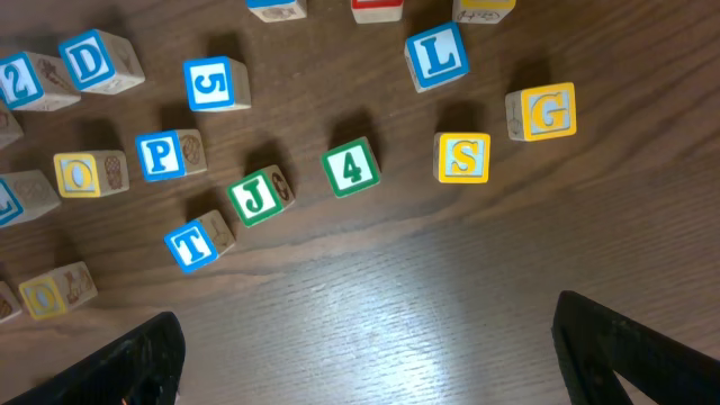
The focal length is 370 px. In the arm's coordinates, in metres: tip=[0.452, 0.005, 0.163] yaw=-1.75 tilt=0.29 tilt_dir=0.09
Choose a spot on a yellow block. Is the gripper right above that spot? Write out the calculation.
Yellow block: pixel (75, 164)
Going straight down, the gripper lands at: (377, 213)
Offset right in the picture ≈ -0.202 m
Offset up in the picture ≈ 0.036 m
Picture right, in the arm's axes = (cos(yaw), sin(yaw)) = (cos(-1.75), sin(-1.75)) = (-0.178, -0.984)
Picture up, in the arm's axes = (-sin(yaw), cos(yaw)) = (0.984, -0.178)
Move = offset right · picture right + offset up · picture up = -0.202 · (-0.178, -0.984) + 0.036 · (0.984, -0.178) = (0.071, 0.192) m
Goal = tip + move = (0.452, 0.005) + (0.071, 0.192) = (0.523, 0.197) m
Distance to move = √(0.071² + 0.192²) = 0.205 m
Lined up (within 0.02 m)? 0.205 ≥ 0.02, so no
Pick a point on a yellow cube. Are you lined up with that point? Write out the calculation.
Yellow cube: pixel (541, 106)
Going straight down, the gripper lands at: (377, 213)
Offset right in the picture ≈ 0.097 m
Offset up in the picture ≈ 0.071 m
Picture right, in the arm's axes = (cos(yaw), sin(yaw)) = (cos(-1.75), sin(-1.75)) = (-0.178, -0.984)
Picture up, in the arm's axes = (-sin(yaw), cos(yaw)) = (0.984, -0.178)
Move = offset right · picture right + offset up · picture up = 0.097 · (-0.178, -0.984) + 0.071 · (0.984, -0.178) = (0.053, -0.108) m
Goal = tip + move = (0.452, 0.005) + (0.053, -0.108) = (0.505, -0.103) m
Distance to move = √(0.053² + (-0.108)²) = 0.120 m
Lined up (within 0.02 m)? 0.120 ≥ 0.02, so no
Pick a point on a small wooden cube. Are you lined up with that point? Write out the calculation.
Small wooden cube: pixel (59, 290)
Going straight down, the gripper lands at: (377, 213)
Offset right in the picture ≈ -0.232 m
Offset up in the picture ≈ -0.057 m
Picture right, in the arm's axes = (cos(yaw), sin(yaw)) = (cos(-1.75), sin(-1.75)) = (-0.178, -0.984)
Picture up, in the arm's axes = (-sin(yaw), cos(yaw)) = (0.984, -0.178)
Move = offset right · picture right + offset up · picture up = -0.232 · (-0.178, -0.984) + (-0.057) · (0.984, -0.178) = (-0.015, 0.238) m
Goal = tip + move = (0.452, 0.005) + (-0.015, 0.238) = (0.437, 0.243) m
Distance to move = √((-0.015)² + 0.238²) = 0.238 m
Lined up (within 0.02 m)? 0.238 ≥ 0.02, so no
